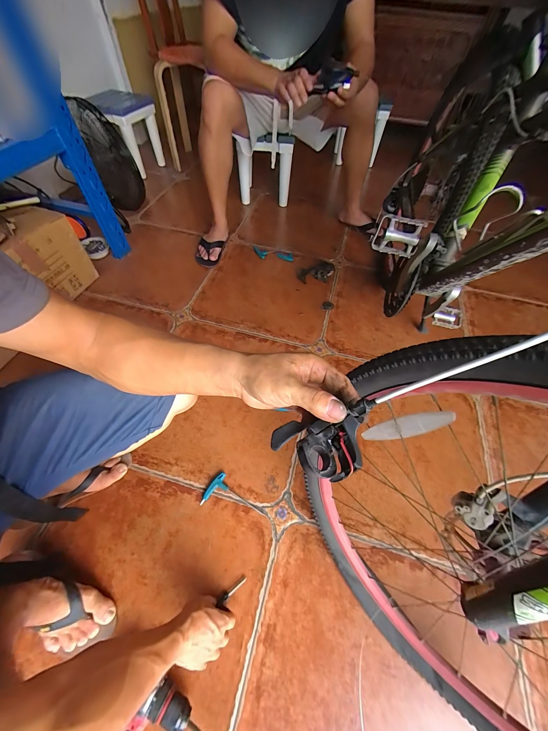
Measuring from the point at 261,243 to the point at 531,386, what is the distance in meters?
1.111

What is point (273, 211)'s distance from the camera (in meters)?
1.270

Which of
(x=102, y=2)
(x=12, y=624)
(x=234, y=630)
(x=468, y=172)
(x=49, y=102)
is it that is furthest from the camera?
(x=102, y=2)

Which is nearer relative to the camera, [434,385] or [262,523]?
[434,385]

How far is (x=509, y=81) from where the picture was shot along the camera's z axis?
54.9cm

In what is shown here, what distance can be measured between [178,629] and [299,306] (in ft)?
2.879

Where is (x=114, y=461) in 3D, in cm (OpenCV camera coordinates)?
(-38.0, 23.0, 63.4)

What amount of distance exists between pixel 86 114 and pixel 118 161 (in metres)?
0.151

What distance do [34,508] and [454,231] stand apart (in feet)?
3.107

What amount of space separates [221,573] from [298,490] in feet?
0.759

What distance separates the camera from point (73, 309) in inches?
11.03

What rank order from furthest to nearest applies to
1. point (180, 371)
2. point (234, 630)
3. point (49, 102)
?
point (49, 102), point (234, 630), point (180, 371)

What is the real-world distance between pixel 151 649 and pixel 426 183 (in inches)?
48.81

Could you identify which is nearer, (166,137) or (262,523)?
(262,523)

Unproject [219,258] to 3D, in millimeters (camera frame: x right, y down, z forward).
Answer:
(-217, -427, 1058)

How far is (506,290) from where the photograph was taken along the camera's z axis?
1269 mm

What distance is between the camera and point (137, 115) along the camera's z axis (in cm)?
124.6

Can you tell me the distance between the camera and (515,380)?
9.80 inches

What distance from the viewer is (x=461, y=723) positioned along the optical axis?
449 millimetres

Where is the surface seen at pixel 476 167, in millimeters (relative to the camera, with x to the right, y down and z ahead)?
(446, -437, 584)

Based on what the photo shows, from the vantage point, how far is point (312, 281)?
3.382 ft

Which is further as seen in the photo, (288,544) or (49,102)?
(49,102)

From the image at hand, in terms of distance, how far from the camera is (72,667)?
27.0cm
